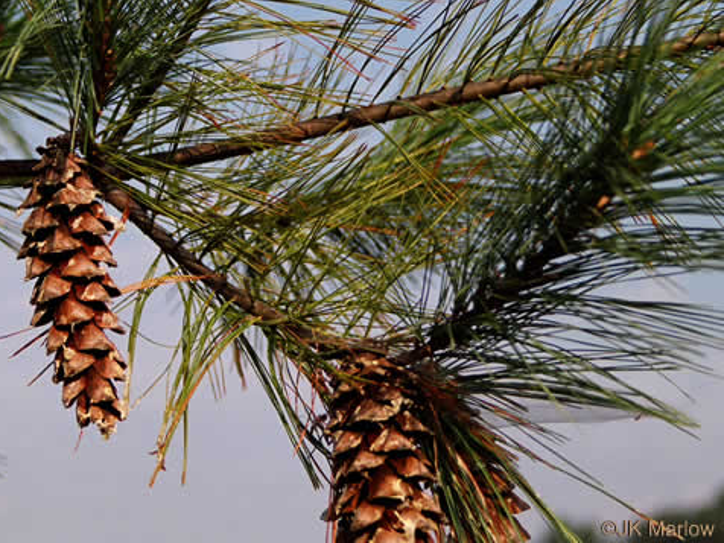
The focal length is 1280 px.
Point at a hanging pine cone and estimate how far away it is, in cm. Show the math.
Pixel: (75, 285)
Endpoints: (50, 139), (102, 434)
Size in pixels = √((102 - 50)² + (434 - 139)²) = 300 px
True size ≈ 12.5 cm
Depth = focal length · true size / size in pixels = 1280 · 12.5 / 300 = 53.3 cm
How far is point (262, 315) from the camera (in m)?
0.531
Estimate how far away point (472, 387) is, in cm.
48.5
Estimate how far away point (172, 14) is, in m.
0.570
